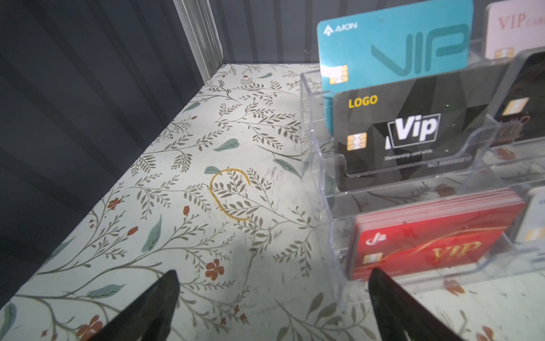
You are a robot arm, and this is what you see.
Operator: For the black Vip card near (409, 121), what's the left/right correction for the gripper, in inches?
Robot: Approximately 3.1 inches right.
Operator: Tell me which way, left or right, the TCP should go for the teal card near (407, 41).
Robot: Right.
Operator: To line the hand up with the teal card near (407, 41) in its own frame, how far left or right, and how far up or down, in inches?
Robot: Move the gripper 3.1 inches right and 3.9 inches up.
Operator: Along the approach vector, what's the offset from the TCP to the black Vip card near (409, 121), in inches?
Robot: Estimated 1.8 inches.
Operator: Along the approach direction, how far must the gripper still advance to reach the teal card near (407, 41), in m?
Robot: About 0.065 metres.
